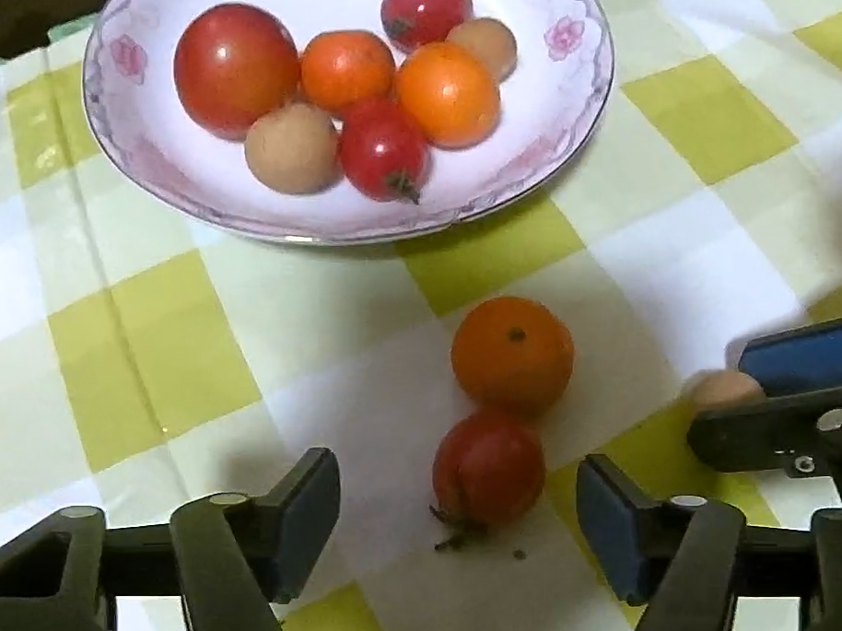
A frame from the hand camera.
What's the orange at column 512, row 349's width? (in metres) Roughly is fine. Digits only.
0.03
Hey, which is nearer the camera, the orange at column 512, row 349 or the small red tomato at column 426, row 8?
orange
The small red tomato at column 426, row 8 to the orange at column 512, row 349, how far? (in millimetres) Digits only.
132
